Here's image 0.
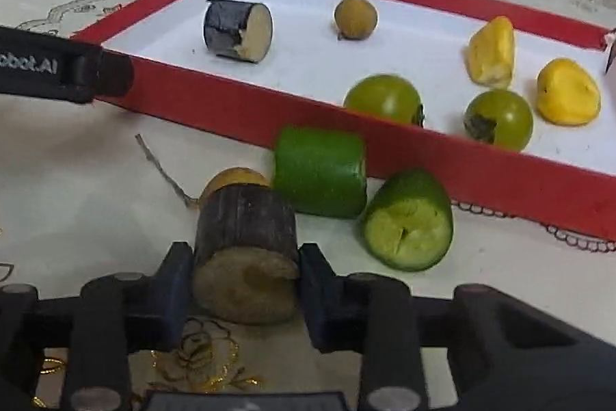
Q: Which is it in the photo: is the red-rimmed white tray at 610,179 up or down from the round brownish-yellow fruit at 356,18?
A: down
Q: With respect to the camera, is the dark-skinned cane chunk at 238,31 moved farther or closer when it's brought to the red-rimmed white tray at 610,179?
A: closer
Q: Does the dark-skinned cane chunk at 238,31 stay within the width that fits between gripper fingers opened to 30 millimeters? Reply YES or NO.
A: NO
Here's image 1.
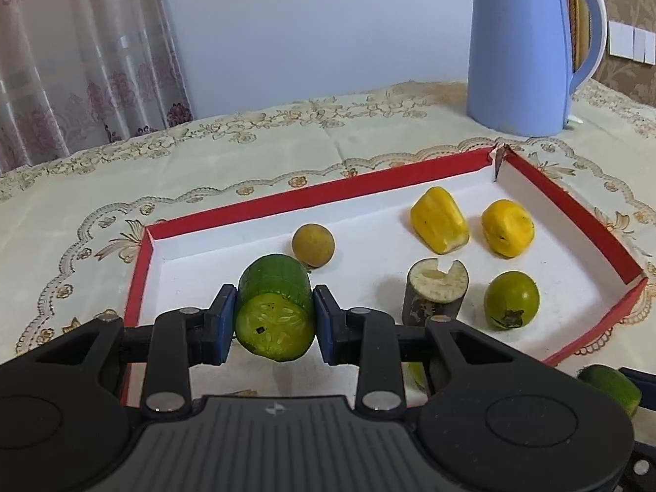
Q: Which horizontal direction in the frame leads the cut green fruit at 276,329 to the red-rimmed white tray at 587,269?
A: right
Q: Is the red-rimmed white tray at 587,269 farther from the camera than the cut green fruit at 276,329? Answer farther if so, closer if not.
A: farther
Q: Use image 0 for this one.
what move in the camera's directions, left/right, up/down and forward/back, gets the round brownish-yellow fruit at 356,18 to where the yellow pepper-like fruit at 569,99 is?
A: right: 108 millimeters, down: 55 millimeters and back: 77 millimeters
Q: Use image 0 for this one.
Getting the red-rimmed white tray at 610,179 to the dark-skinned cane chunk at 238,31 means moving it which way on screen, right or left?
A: left
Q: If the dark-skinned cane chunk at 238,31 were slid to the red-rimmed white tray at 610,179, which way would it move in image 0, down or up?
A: down
